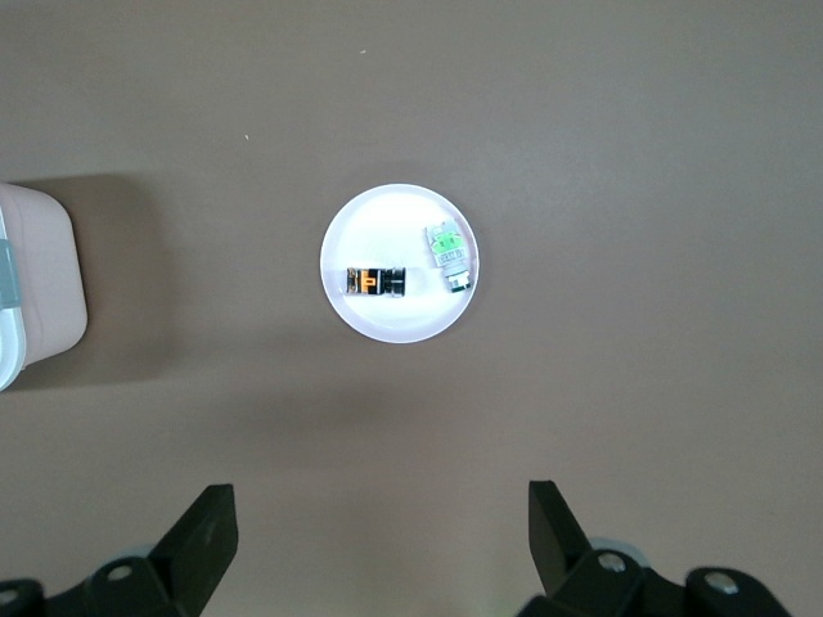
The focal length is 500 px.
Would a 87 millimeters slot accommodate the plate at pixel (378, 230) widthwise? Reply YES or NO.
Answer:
NO
